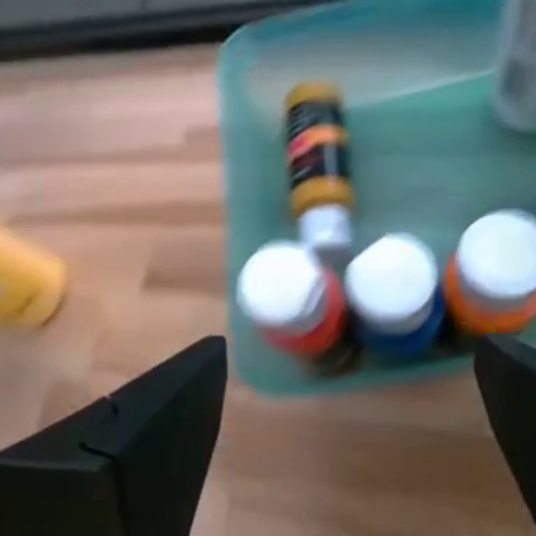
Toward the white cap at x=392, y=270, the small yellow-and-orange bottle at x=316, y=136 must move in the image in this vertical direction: down.
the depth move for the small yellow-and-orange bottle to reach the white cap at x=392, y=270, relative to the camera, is closer
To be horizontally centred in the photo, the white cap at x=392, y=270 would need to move left.
